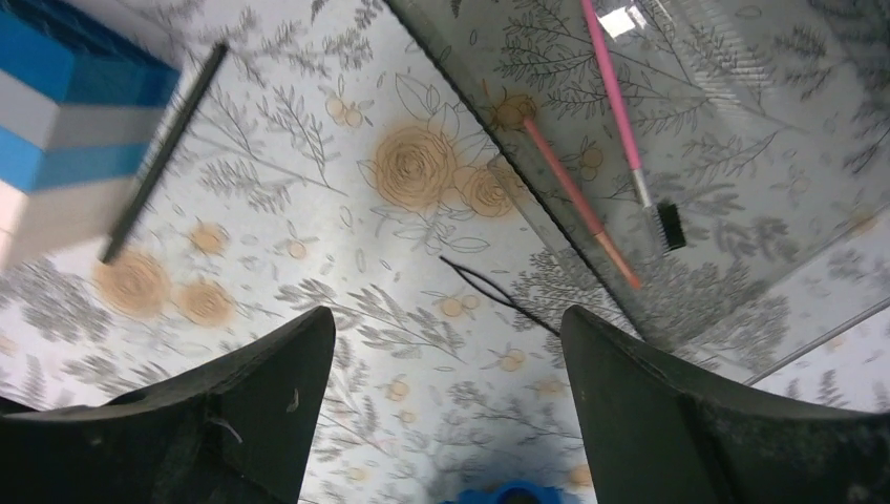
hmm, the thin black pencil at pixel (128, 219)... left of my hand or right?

left

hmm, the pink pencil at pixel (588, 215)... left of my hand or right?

right

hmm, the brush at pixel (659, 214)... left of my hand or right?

right

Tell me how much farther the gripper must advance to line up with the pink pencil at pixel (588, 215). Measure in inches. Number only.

3.2

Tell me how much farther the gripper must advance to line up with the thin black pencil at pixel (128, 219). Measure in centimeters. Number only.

8.6

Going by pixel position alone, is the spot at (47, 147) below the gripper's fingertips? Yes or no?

no

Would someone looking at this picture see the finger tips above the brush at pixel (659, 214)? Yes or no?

no

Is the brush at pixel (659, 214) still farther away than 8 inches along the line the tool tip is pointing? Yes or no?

no

